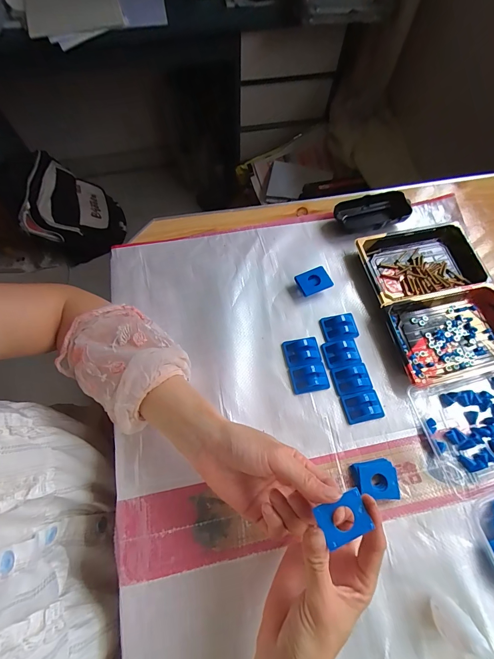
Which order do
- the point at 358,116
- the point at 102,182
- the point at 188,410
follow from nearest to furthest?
the point at 188,410 < the point at 358,116 < the point at 102,182

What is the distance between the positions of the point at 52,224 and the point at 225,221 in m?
1.09

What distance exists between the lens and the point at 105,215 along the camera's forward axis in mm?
1377

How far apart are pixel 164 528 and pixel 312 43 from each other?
3.820 feet

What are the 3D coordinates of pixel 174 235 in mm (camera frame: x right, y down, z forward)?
(-109, -141, 483)

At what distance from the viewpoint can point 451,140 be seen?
1.20 meters

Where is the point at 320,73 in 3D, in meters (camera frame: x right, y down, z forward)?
(0.230, -0.803, 1.006)

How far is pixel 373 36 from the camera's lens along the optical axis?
90.2cm

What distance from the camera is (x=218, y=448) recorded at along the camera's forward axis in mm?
287

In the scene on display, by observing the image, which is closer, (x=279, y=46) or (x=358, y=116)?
(x=279, y=46)

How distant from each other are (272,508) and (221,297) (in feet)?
0.85

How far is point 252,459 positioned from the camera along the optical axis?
0.27 metres

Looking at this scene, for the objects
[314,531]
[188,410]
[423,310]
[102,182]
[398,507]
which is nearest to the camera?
[314,531]

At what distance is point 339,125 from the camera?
110.3cm

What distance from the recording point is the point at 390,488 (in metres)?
0.34

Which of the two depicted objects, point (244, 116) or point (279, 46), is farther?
point (244, 116)

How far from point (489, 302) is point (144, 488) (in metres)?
0.49

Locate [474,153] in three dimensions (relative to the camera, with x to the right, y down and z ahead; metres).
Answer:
(0.865, -0.669, 1.220)

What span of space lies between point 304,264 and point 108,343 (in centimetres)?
28.1

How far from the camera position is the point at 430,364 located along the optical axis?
16.05 inches

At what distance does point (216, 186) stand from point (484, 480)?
1.56 meters

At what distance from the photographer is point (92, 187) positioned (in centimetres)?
144.3

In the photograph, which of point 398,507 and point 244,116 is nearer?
point 398,507
